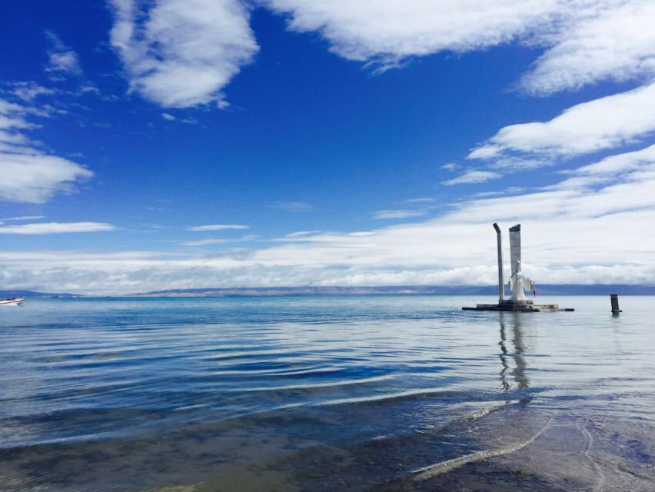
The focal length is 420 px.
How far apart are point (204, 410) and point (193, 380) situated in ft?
13.3

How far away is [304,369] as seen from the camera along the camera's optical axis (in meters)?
16.3

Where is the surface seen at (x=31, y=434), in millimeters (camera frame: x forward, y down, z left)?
(8391, 3736, 5852)

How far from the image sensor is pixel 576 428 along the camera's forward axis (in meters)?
8.19

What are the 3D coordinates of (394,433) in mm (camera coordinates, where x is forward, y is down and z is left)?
(8070, 3579, -1281)

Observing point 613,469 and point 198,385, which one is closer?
point 613,469

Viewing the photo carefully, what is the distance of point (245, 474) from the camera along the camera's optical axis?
6398 mm

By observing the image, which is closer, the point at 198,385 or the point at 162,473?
the point at 162,473

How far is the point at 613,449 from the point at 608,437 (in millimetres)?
734

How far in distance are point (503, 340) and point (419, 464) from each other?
75.2ft

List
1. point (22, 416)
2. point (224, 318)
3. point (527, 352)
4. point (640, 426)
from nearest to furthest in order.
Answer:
point (640, 426) < point (22, 416) < point (527, 352) < point (224, 318)

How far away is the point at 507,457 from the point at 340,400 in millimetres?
5116

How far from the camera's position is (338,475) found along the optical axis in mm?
6242

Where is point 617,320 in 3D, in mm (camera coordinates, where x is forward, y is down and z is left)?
(49094, 8682, -33615)

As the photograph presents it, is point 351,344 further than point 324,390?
Yes

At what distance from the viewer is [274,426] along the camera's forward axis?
8.80m

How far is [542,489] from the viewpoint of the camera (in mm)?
5582

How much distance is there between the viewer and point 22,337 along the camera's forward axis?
3244cm

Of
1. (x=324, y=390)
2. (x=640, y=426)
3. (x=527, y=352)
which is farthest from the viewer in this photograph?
(x=527, y=352)

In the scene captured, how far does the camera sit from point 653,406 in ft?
32.7

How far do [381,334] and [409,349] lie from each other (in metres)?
9.79

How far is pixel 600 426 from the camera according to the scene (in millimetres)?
8312

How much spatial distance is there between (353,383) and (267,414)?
4.20m
